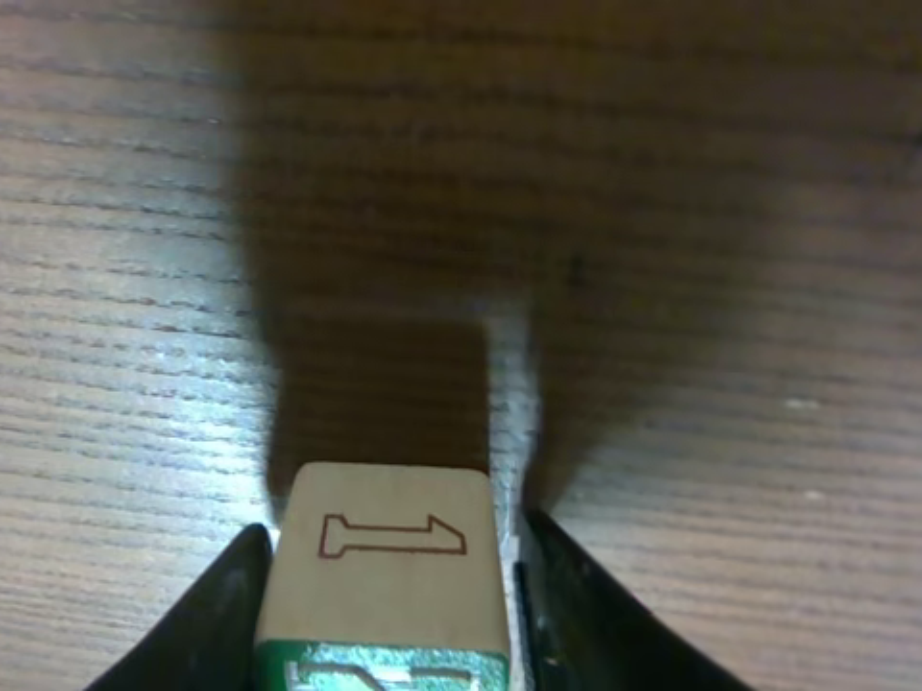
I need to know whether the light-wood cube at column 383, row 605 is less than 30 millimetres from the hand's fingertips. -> yes
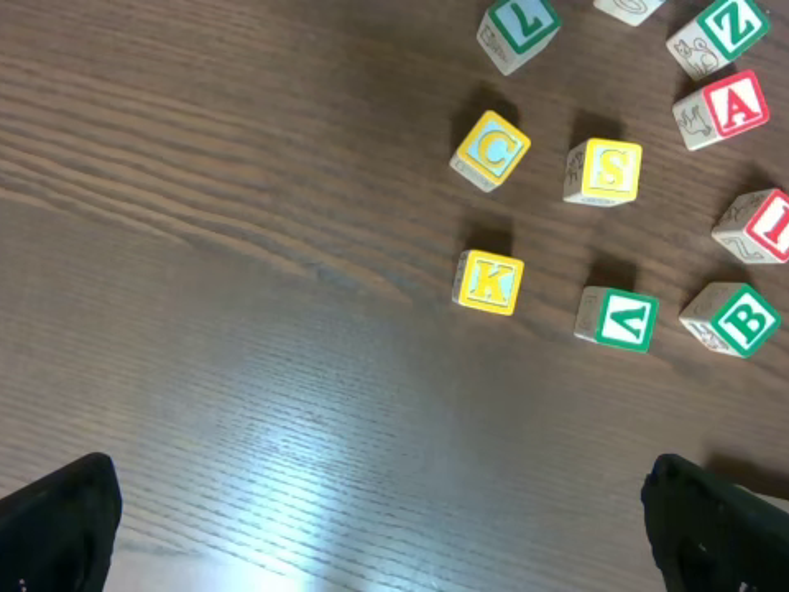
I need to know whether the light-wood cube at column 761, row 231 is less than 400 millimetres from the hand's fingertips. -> yes
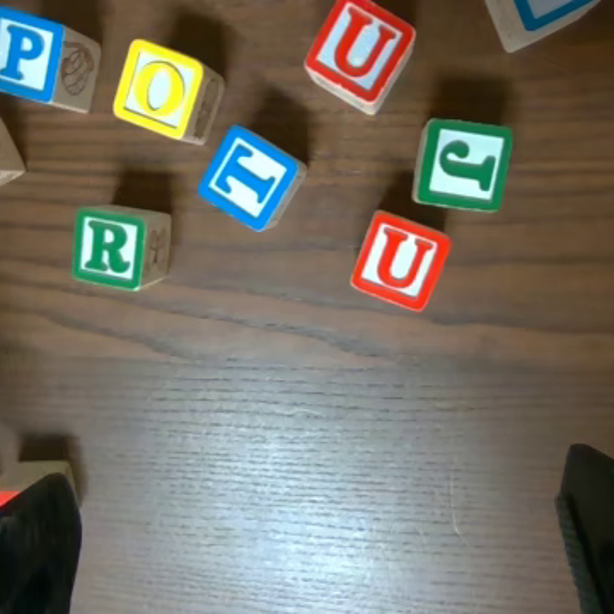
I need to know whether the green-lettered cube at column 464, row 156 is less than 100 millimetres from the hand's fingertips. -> no
